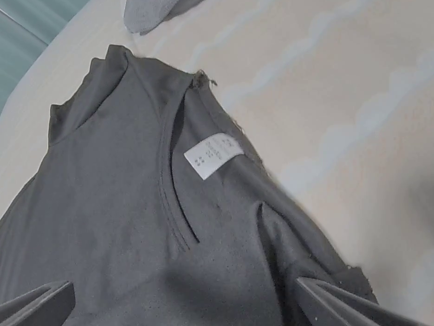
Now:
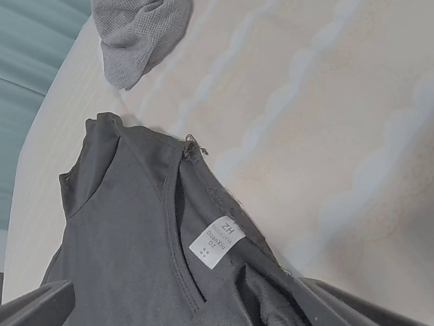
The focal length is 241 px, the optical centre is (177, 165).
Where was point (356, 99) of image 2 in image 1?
[366, 55]
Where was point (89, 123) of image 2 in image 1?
[95, 61]
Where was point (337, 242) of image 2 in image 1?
[336, 168]
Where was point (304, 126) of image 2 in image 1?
[315, 69]
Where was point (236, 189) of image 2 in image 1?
[240, 117]
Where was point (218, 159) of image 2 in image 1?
[226, 90]
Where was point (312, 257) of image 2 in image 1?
[309, 180]
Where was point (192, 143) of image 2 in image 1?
[202, 76]
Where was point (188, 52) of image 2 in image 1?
[213, 7]
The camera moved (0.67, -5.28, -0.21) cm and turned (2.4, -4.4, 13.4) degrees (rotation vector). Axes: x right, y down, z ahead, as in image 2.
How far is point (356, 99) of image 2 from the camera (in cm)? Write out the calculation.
Same point in image 1: (366, 55)
Lens distortion: too large to triangulate
Depth by eye ≈ 11.5 cm
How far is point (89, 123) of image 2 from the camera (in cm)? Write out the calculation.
Same point in image 1: (95, 61)
Lens distortion: too large to triangulate
Depth by eye ≈ 38.8 cm
